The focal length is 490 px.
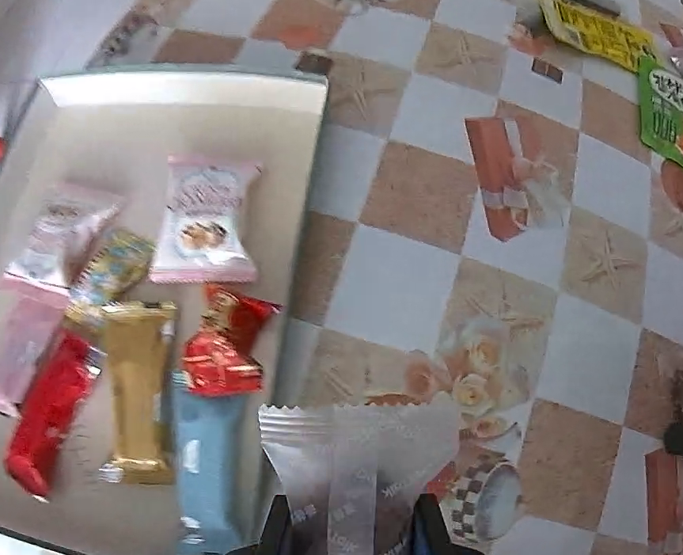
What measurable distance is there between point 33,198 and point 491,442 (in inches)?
12.85

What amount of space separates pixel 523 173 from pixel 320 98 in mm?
137

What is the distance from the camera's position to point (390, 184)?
11.57 inches

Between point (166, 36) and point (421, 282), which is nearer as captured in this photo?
point (421, 282)

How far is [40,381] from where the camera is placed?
228mm

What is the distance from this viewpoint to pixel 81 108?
0.305 metres

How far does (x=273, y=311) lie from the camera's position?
0.244 metres

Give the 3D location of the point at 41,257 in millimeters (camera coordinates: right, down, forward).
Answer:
(-171, -20, 244)

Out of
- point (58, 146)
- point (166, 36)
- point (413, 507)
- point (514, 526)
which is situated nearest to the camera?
point (413, 507)

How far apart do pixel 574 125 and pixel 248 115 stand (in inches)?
8.90

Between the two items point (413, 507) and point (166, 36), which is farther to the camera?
point (166, 36)

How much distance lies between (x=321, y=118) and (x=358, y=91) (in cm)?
6.2

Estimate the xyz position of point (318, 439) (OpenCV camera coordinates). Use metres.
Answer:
(-0.005, 0.037, 0.109)

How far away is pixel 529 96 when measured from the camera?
32.4cm

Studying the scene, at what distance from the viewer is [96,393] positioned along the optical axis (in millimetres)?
239

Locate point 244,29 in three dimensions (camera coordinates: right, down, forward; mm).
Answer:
(-74, -196, 339)

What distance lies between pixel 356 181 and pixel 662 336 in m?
0.218

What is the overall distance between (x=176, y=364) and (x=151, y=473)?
0.059 m

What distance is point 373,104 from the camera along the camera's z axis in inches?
12.40

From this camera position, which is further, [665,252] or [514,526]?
[665,252]

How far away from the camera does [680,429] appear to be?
0.726 ft

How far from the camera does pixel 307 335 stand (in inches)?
10.31

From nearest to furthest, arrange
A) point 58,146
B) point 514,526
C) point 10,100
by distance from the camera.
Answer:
point 514,526 → point 58,146 → point 10,100
